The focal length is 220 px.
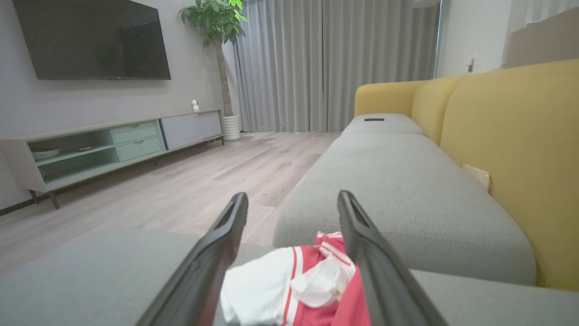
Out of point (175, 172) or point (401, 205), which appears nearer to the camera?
point (401, 205)

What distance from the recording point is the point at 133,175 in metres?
2.056

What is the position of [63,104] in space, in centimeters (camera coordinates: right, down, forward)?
(-179.5, -61.1, 168.7)

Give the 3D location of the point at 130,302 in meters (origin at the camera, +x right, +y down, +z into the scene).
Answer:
(-0.210, 0.159, 0.286)

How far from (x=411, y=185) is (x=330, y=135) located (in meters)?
2.784

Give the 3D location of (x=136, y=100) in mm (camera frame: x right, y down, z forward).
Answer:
(-1582, -836, 2260)

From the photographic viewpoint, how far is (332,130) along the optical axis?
142.02 inches

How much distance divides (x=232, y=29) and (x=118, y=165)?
229.4 centimetres

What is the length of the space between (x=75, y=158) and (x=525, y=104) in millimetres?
2633

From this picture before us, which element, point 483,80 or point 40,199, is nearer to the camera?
point 483,80

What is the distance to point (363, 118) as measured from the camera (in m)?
2.003

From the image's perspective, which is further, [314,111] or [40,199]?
[314,111]

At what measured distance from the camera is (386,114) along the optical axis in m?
2.157

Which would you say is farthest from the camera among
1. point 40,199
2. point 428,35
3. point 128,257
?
point 428,35

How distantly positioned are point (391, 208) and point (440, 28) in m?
3.269

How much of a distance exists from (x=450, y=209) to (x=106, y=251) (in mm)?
721

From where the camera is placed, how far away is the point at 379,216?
507 mm

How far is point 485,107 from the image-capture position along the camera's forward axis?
0.749 meters

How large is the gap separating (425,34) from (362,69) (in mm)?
847

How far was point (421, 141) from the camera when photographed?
3.567 feet

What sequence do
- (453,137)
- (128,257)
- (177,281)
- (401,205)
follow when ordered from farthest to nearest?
1. (453,137)
2. (401,205)
3. (128,257)
4. (177,281)

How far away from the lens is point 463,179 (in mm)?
657

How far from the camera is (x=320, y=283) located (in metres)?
0.261
